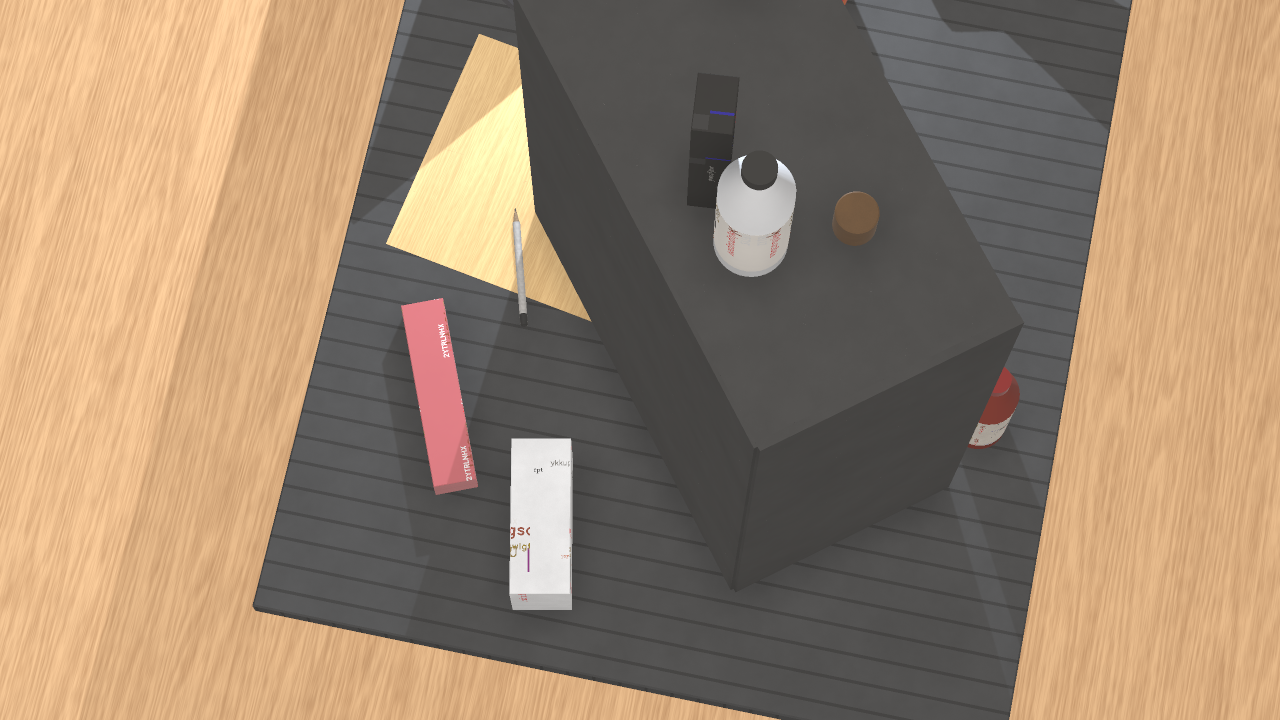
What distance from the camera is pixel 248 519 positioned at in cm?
376.4

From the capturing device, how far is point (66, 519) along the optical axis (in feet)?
12.347

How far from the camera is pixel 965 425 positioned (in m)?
2.712

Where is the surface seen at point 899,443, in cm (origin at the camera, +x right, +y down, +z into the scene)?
(24.7, 8.0, 263.7)

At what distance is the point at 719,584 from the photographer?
2957 millimetres

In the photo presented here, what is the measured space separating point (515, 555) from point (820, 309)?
1.964ft

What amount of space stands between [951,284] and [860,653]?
0.641m

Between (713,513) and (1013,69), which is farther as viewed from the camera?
(1013,69)

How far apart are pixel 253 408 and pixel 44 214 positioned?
415 mm

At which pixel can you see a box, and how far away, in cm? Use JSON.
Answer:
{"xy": [439, 396], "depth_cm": 297.7}

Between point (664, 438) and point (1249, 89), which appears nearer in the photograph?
point (664, 438)

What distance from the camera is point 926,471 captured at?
2.839 meters

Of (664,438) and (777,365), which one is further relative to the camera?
(664,438)

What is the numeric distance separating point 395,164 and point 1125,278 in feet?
4.033

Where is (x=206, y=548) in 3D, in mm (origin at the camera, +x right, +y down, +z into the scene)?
(-588, 256, 3753)

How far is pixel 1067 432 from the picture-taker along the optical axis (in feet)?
12.469

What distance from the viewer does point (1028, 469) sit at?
2.993 metres

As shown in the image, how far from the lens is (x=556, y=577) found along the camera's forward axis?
2870mm
